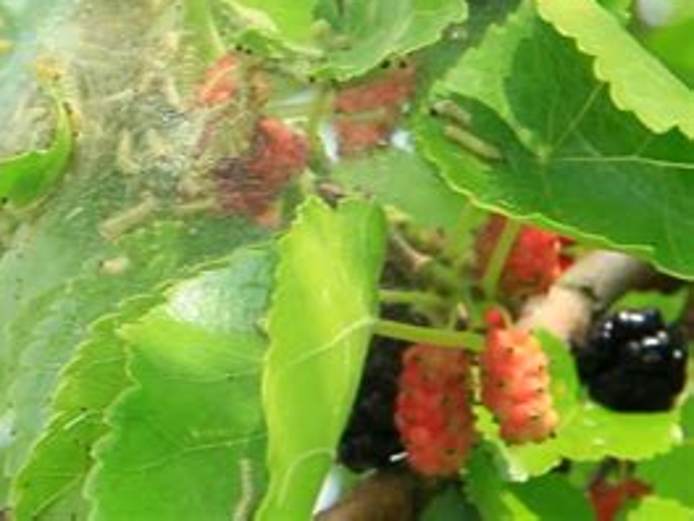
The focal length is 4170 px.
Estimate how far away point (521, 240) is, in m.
0.733
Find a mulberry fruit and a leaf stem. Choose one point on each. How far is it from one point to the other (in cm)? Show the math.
Mulberry fruit: pixel (516, 382), depth ~ 69.5 cm
Leaf stem: pixel (429, 335), depth ~ 70.1 cm
Gap in the image plane ~ 1.6 cm
Depth gap = 70.1 - 69.5 = 0.6 cm
Straight-line distance = sqrt(gap in the image plane**2 + depth gap**2) = sqrt(1.6**2 + 0.6**2) = 1.7 cm
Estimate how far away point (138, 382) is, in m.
0.647
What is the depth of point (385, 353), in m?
0.726
